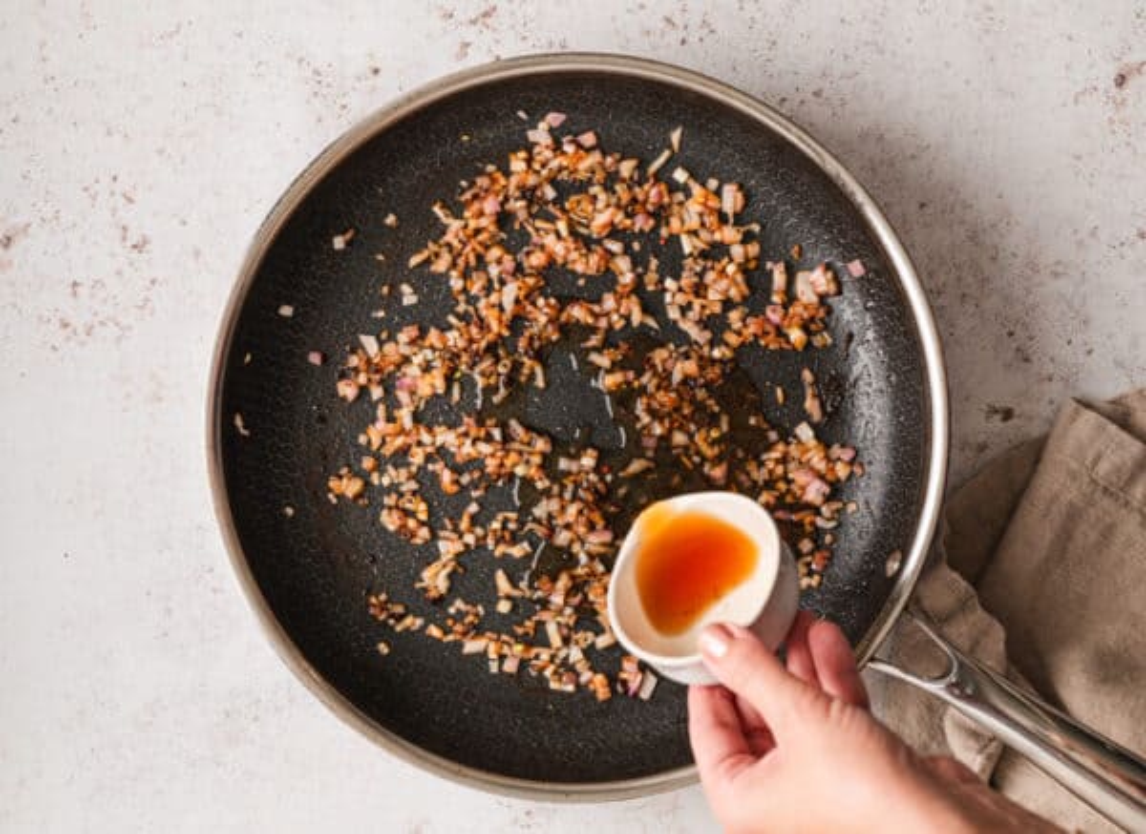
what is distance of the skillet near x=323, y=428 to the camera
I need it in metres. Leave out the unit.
0.68
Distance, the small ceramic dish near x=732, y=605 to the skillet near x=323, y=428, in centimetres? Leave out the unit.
19
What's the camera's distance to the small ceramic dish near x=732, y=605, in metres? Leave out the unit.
0.61
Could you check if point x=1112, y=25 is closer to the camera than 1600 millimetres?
yes
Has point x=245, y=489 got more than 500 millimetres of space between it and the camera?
yes
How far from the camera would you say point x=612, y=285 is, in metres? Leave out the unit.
0.68
